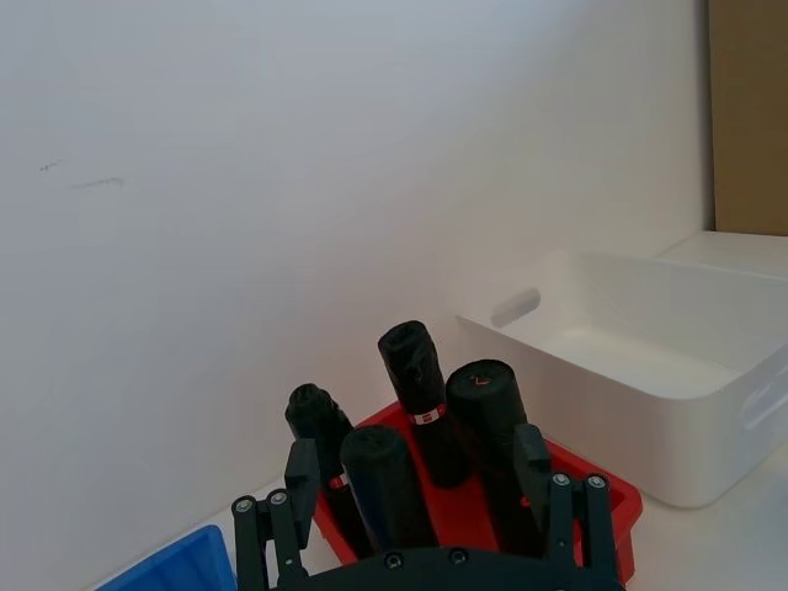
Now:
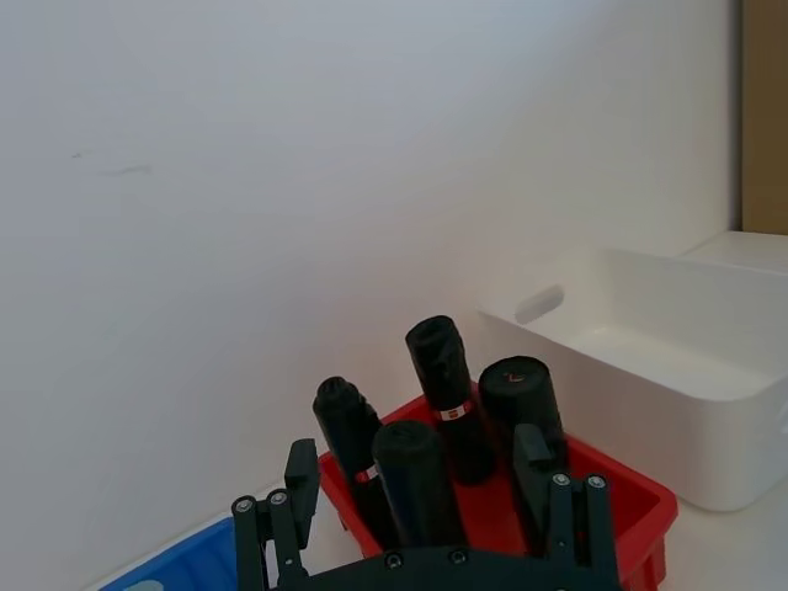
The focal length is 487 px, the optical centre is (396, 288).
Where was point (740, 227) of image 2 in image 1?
[714, 227]
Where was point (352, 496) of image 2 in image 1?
[327, 503]
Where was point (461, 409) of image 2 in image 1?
[434, 413]
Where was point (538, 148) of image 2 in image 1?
[512, 153]
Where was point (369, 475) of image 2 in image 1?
[343, 481]
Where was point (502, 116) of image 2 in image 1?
[475, 122]
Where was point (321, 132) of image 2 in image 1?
[294, 140]
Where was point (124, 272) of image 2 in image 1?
[96, 283]
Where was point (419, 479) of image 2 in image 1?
[385, 484]
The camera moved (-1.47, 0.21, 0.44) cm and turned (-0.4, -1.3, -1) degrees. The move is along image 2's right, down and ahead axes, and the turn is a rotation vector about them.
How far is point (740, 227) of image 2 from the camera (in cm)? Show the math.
Same point in image 1: (714, 227)
Lens distortion: small
Corrected for the turn = (714, 227) rotated by (0.4, 1.3, 1) degrees = (731, 228)
Shift in x = 731 - 740 = -9 px, too small to triangulate
Depth ~ 81.7 cm
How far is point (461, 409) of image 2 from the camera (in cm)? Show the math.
Same point in image 1: (434, 413)
Lens distortion: small
Corrected for the turn = (434, 413) rotated by (0.4, 1.3, 1) degrees = (443, 410)
Shift in x = 443 - 461 = -18 px
Pixels from centre = 443 - 396 = 47 px
Depth = (focal length * move right - pixels from centre * move ahead) / shift = (487 * (-1.47) - 47 * 0.44) / (-18) = (-715.89 - 20.68) / (-18) = -736.57 / (-18) = 40.9 cm
